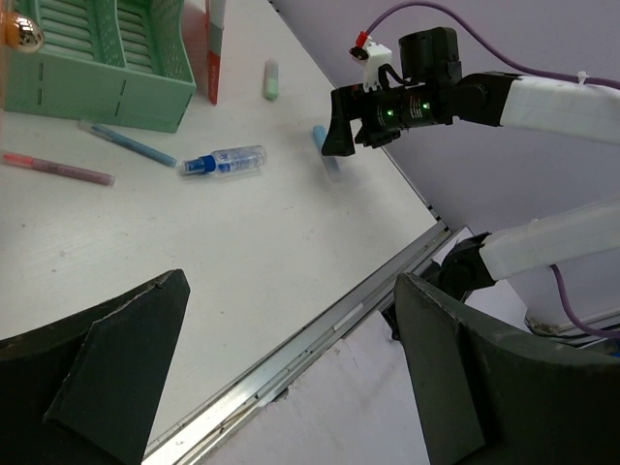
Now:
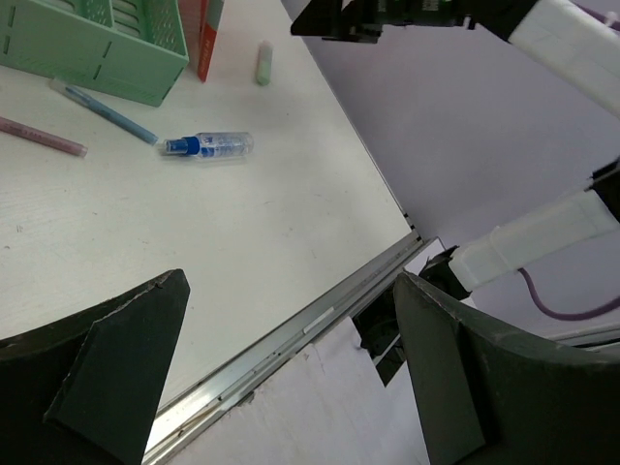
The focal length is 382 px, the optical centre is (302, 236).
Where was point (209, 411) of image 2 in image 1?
[247, 408]
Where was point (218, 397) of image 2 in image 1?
[254, 395]
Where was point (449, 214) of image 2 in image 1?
[475, 201]
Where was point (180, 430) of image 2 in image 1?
[221, 427]
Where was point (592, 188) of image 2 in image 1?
moved
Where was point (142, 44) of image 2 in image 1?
[153, 77]
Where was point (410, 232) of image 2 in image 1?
[435, 223]
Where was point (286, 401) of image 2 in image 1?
[321, 396]
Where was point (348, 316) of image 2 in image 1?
[377, 310]
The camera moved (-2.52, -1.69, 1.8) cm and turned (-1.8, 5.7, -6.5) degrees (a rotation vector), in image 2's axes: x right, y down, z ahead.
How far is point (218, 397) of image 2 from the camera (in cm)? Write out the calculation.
In image 1: (254, 395)
Lens distortion: small
Without the rotation = (254, 395) rotated by (1.8, -5.7, 6.5) degrees = (198, 375)
Disparity in y = 375 - 397 = -22 px
Pixels from centre = 375 - 236 = 139 px
Depth = (focal length · move down - pixels from centre · move ahead) / disparity = (382 · (-1.69) - 139 · 1.8) / (-22) = (-645.58 - 250.2) / (-22) = -895.78 / (-22) = 40.7 cm
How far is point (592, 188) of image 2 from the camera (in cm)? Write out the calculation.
In image 1: it moved, so can't triangulate
Depth ≈ 41.9 cm
